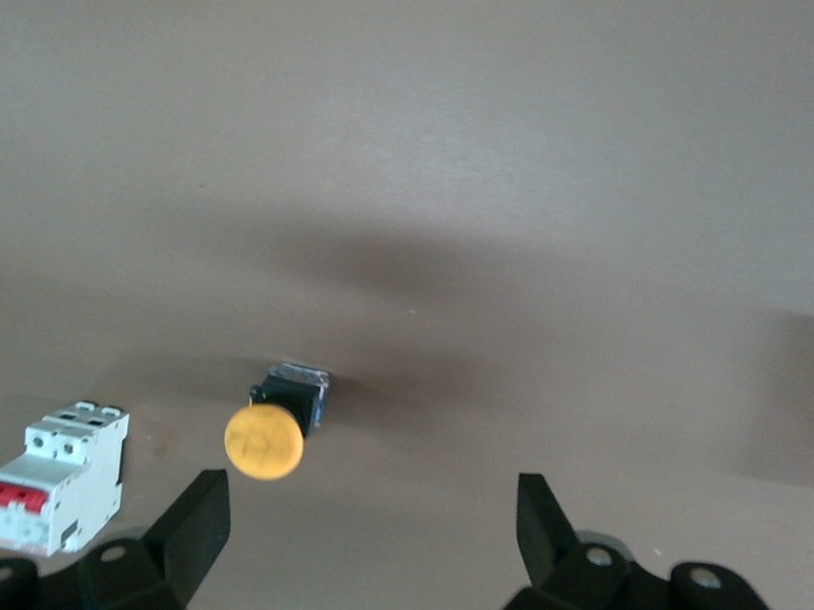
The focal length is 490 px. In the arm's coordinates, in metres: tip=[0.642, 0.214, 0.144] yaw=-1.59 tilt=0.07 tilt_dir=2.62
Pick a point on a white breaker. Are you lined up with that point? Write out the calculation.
White breaker: at (60, 489)
Going straight down, the gripper lands at: (398, 360)
Offset right in the image ~ -0.183 m
Offset up in the image ~ -0.055 m
Image right, in the arm's axes = (cos(yaw), sin(yaw)) = (cos(-1.59), sin(-1.59)) = (-0.019, -1.000)
Image up, in the arm's axes = (-sin(yaw), cos(yaw)) = (1.000, -0.019)
Move = offset right * image right + offset up * image up = -0.183 * (-0.019, -1.000) + (-0.055) * (1.000, -0.019) = (-0.052, 0.184) m
Goal = tip + move = (0.642, 0.214) + (-0.052, 0.184) = (0.590, 0.398) m
Length of the move = sqrt((-0.052)**2 + 0.184**2) = 0.191 m
Lined up (within 0.02 m)? 0.191 >= 0.02, so no
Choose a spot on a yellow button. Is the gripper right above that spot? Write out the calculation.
Yellow button: at (263, 441)
Going straight down, the gripper lands at: (398, 360)
Offset right in the image ~ -0.062 m
Offset up in the image ~ -0.017 m
Image right, in the arm's axes = (cos(yaw), sin(yaw)) = (cos(-1.59), sin(-1.59)) = (-0.019, -1.000)
Image up, in the arm's axes = (-sin(yaw), cos(yaw)) = (1.000, -0.019)
Move = offset right * image right + offset up * image up = -0.062 * (-0.019, -1.000) + (-0.017) * (1.000, -0.019) = (-0.016, 0.062) m
Goal = tip + move = (0.642, 0.214) + (-0.016, 0.062) = (0.626, 0.276) m
Length of the move = sqrt((-0.016)**2 + 0.062**2) = 0.064 m
Lined up (within 0.02 m)? 0.064 >= 0.02, so no
